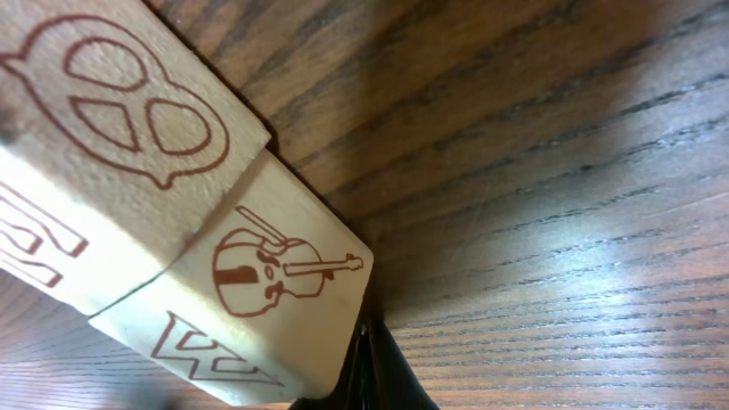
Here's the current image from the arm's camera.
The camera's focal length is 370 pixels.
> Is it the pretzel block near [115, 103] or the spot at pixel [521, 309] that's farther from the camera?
The spot at pixel [521, 309] sits farther back.
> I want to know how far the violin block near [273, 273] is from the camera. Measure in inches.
The camera is 2.1 in from the violin block near [273, 273].
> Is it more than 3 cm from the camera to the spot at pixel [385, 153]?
yes
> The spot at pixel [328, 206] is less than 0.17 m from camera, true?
yes
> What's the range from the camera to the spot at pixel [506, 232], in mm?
Roughly 65 mm from the viewpoint.
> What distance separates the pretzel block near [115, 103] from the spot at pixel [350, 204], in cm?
4.0 cm or so.
